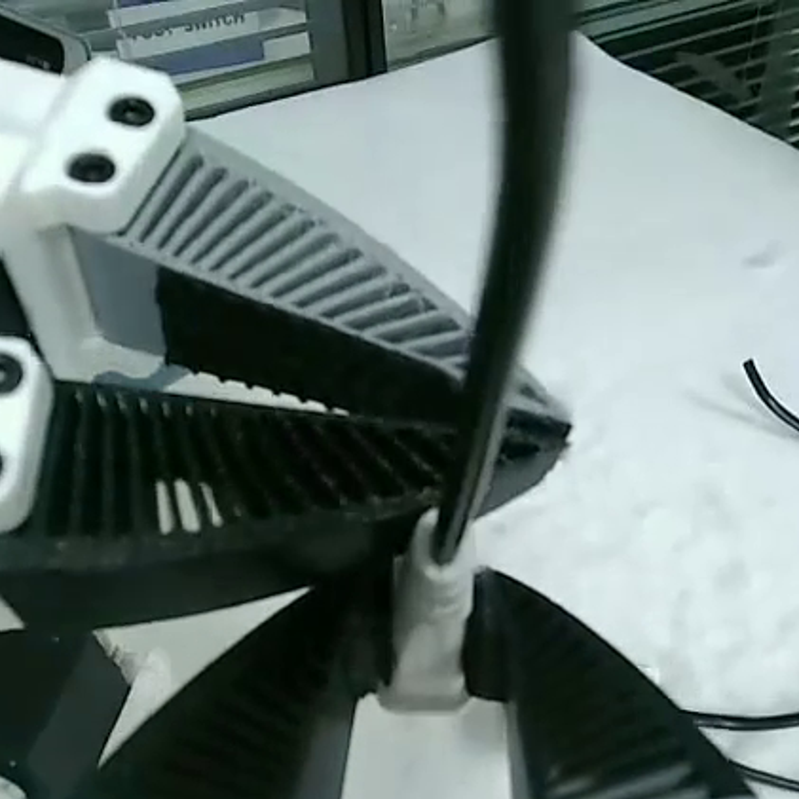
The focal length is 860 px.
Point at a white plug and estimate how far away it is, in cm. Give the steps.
Pixel: (424, 657)
Edges: (393, 609), (468, 616)
Apparent size = √((468 - 393)² + (616 - 609)²) = 75 px
Actual size ≈ 1.1 cm
Distance = focal length · actual size / apparent size = 860 · 1.1 / 75 = 12.6 cm
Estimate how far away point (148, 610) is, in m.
0.103
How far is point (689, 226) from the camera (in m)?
0.535
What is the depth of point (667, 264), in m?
0.505
